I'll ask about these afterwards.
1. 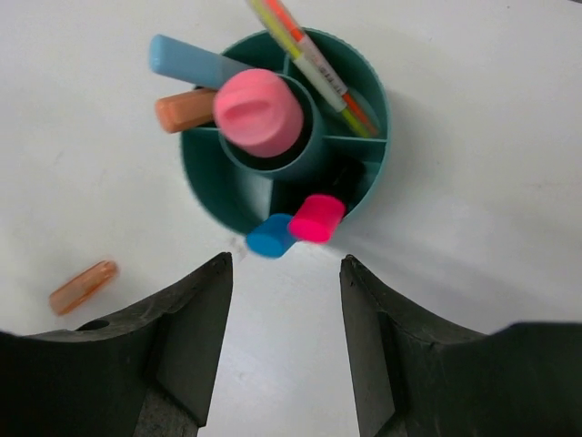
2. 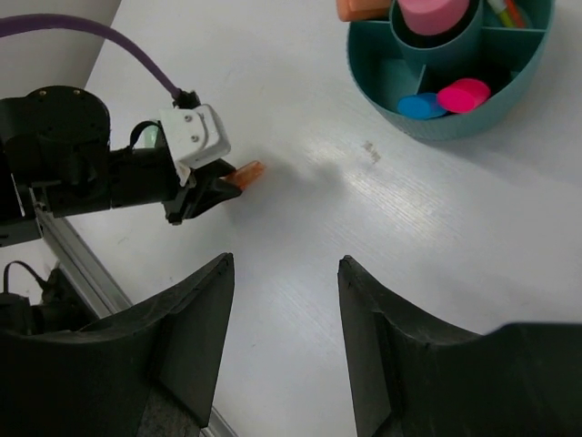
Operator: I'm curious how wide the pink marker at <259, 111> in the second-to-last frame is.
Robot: About 0.049 m.
